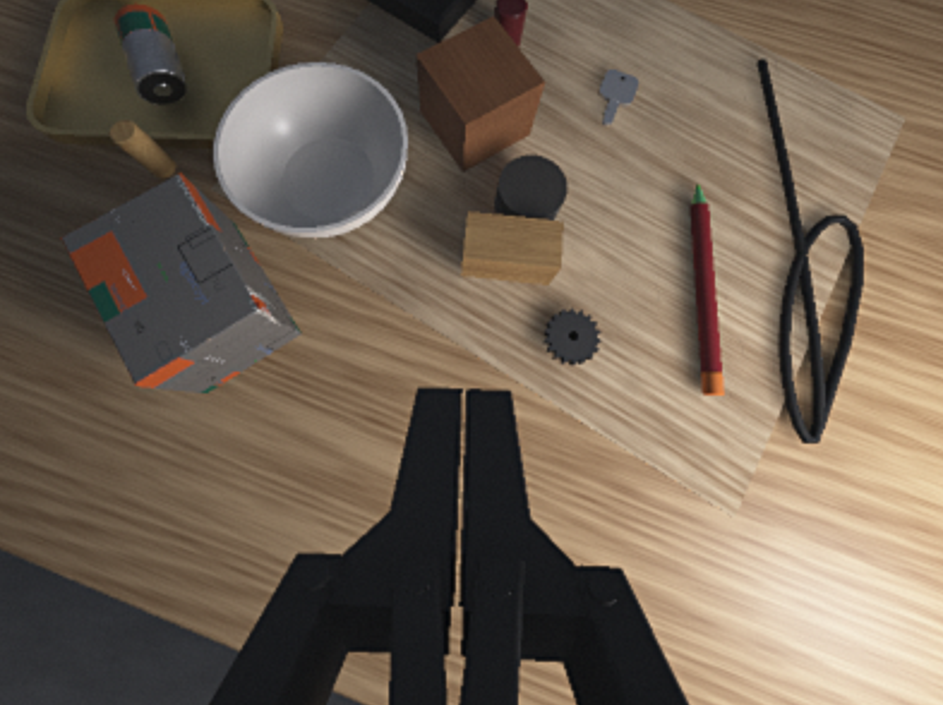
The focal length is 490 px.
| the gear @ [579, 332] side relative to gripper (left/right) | right |
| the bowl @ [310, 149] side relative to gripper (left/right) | left |
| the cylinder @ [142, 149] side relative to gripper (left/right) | left |
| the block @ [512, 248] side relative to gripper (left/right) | right |
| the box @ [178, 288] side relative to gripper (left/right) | left |
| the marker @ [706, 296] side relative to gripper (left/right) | right |
